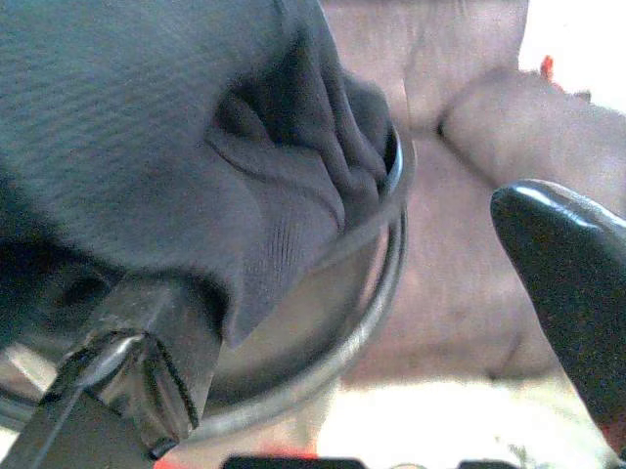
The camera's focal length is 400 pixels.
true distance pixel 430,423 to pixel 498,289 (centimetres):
35.3
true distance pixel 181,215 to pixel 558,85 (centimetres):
94.7
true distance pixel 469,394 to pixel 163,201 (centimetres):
95.8
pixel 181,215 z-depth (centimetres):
6.5
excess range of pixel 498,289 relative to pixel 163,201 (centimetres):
57.8
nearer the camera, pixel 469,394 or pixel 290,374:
pixel 290,374
